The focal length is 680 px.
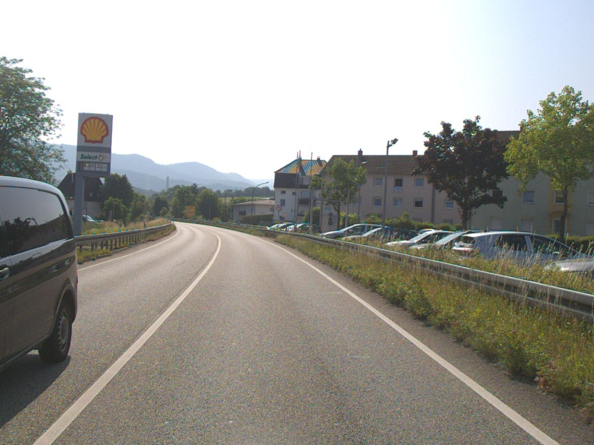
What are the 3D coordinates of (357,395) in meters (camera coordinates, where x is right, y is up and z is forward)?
(0.55, -1.50, 6.15)

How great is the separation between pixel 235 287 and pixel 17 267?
10227mm

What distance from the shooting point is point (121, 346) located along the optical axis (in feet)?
27.0

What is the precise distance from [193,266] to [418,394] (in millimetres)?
16891

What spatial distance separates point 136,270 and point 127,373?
13959 mm

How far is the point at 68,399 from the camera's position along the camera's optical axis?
5.80 meters

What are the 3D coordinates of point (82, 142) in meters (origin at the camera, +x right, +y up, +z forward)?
(-12.14, 4.32, 37.93)

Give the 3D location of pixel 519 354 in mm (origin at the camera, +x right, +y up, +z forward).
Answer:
(2302, -1299, 7060)

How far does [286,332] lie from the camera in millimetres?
9370

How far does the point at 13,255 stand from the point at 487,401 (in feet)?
14.2

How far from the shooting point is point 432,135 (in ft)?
167

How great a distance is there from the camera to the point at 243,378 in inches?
261

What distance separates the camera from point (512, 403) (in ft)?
19.3

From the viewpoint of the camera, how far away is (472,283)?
10110mm

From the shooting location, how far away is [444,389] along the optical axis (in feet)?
21.3

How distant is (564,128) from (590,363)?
37.8 metres

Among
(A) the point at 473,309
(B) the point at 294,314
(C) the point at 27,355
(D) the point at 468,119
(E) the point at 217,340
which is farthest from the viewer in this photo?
(D) the point at 468,119

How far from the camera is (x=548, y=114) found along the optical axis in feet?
141

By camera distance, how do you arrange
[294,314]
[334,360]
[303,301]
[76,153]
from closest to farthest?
[334,360] < [294,314] < [303,301] < [76,153]

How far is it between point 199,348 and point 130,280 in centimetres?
921

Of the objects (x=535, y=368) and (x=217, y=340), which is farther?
(x=217, y=340)

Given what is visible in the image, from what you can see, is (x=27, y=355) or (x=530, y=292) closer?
(x=27, y=355)

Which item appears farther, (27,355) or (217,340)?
(217,340)
